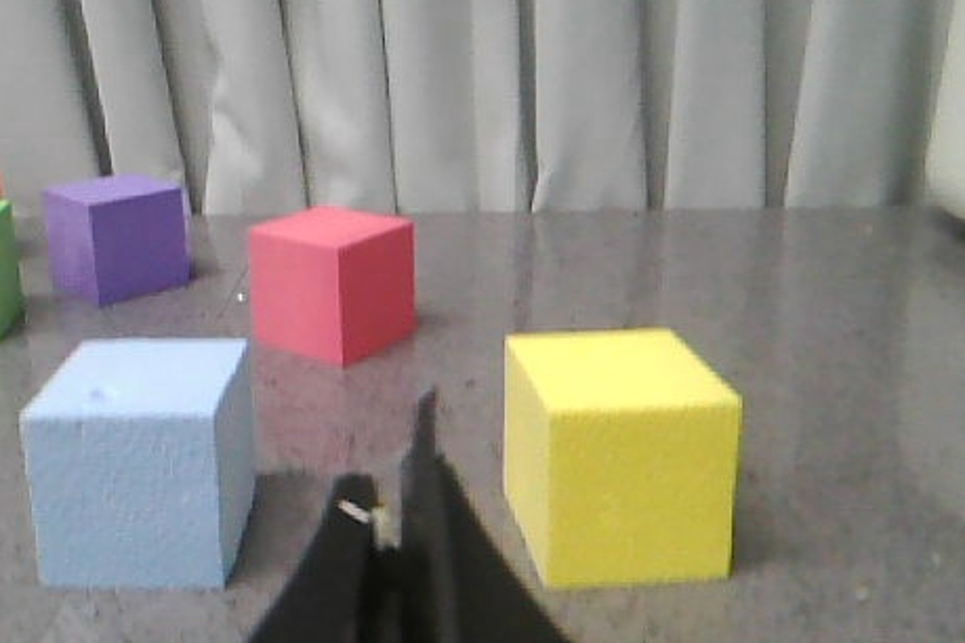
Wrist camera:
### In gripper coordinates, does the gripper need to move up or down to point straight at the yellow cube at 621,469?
down

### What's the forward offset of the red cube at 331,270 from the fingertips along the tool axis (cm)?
approx. 35.6 cm

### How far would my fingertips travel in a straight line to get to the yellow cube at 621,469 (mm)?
approx. 212 mm

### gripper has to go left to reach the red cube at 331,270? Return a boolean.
true

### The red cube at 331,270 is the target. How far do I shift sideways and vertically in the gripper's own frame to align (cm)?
left by 2.8 cm / down by 10.2 cm

